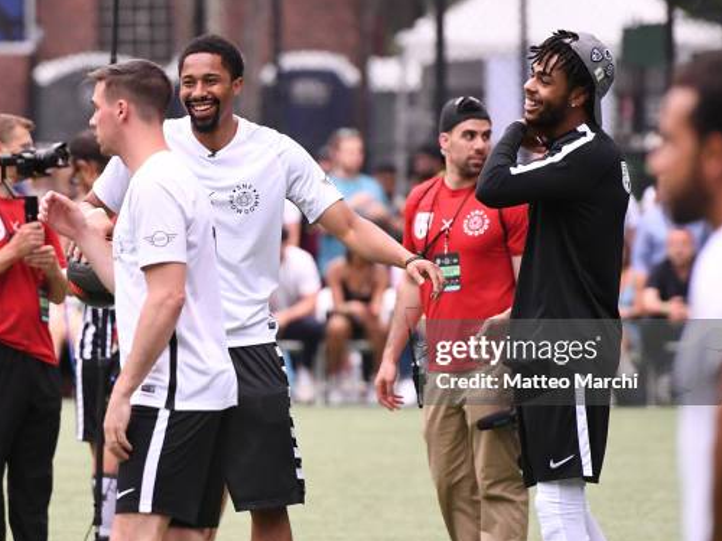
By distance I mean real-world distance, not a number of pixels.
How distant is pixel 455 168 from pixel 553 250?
3179 mm

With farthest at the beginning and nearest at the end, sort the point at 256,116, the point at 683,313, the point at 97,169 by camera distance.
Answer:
the point at 256,116
the point at 683,313
the point at 97,169

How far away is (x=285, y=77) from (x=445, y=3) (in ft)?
66.2

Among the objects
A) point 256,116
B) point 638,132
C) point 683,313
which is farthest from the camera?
point 256,116

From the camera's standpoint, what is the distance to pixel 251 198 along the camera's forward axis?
13271 mm

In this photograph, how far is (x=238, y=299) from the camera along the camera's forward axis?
13.1 metres

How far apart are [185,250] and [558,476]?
2.02 metres

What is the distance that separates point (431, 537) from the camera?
18380 mm

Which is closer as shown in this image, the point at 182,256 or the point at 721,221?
the point at 721,221

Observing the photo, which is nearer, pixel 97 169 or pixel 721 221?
pixel 721 221

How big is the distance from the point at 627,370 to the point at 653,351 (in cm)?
275

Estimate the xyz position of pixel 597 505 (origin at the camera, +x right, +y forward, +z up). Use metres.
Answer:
(1.33, 20.26, -1.33)

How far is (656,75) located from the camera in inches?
1363

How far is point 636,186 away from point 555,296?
20.7m

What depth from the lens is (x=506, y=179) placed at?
12.4 metres

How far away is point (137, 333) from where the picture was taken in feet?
35.2

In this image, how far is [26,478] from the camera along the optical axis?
15329 mm

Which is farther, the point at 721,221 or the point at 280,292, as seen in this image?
the point at 280,292

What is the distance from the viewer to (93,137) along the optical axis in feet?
54.1

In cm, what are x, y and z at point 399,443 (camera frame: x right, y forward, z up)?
(28, 2640, -127)

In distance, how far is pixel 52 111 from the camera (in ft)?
159

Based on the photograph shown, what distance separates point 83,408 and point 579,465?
4758mm

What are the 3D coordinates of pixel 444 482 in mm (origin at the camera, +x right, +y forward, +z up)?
(351, 15168, -897)
